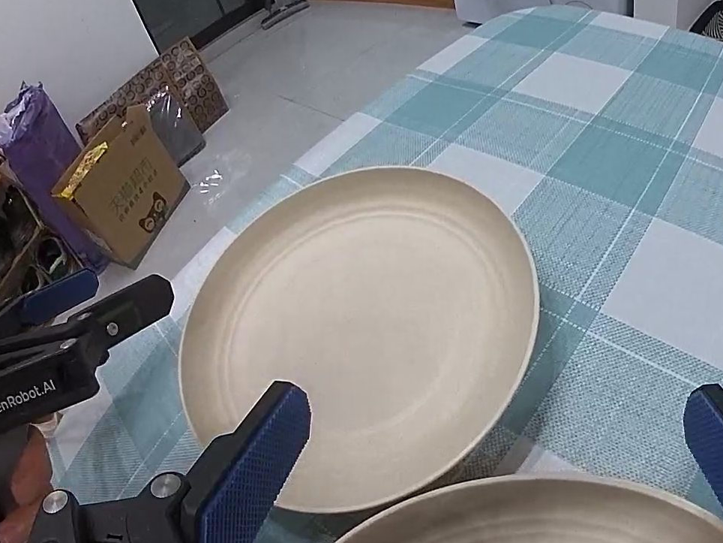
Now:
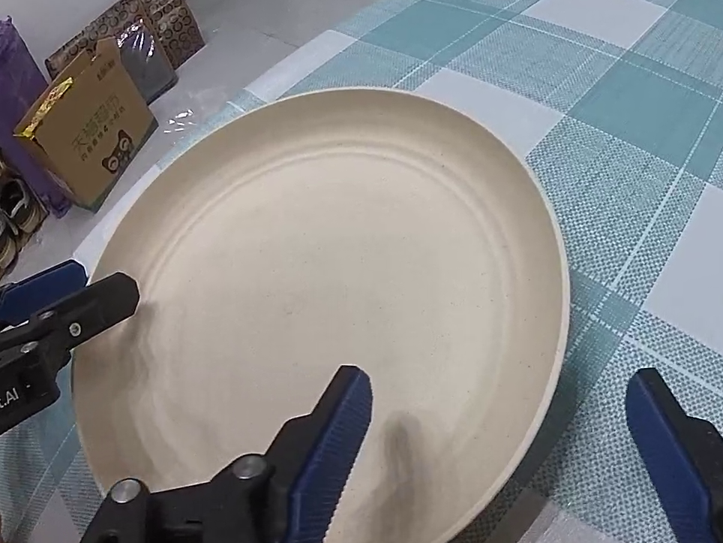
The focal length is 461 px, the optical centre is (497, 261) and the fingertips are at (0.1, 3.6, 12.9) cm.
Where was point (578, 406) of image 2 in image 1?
[554, 380]
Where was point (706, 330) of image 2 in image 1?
[649, 324]
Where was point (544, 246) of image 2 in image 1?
[523, 272]
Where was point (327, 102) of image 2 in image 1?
[360, 179]
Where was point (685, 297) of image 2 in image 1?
[635, 302]
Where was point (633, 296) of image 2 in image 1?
[593, 303]
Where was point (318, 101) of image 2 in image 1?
[353, 178]
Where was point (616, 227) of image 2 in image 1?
[582, 256]
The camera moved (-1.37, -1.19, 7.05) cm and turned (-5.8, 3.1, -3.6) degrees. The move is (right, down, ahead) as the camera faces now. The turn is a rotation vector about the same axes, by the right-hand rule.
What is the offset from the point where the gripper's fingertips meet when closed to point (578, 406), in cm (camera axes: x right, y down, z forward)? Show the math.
Match in image 1: (554, 380)
Lens distortion: small
Corrected for the turn = (554, 380) rotated by (5.8, -3.1, 3.6) degrees = (522, 333)
Shift in y = 333 - 406 = -73 px
Pixels from centre = 333 - 261 = 72 px
Depth = (focal length * move down - pixels from centre * move ahead) / shift = (461 * (-1.19) - 72 * 7.05) / (-73) = (-548.59 - 507.6) / (-73) = -1056.19 / (-73) = 14.5 cm
Right of the camera: about 2.7 cm
Down from the camera: about 4.8 cm
From the fingertips = (right, down, depth) - fingertips = (2.7, 4.8, 14.5) - (0.1, 3.6, 12.9) = (2.6, 1.2, 1.6) cm
Between the fingers? maybe
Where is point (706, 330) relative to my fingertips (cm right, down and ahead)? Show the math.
Match in image 1: (649, 324)
Lens distortion: too large to triangulate
Estimated depth: about 15.0 cm
Right of the camera: about 7.4 cm
Down from the camera: about 2.4 cm
From the fingertips = (right, down, depth) - fingertips = (7.4, 2.4, 15.0) - (0.1, 3.6, 12.9) = (7.3, -1.2, 2.1) cm
Between the fingers? no
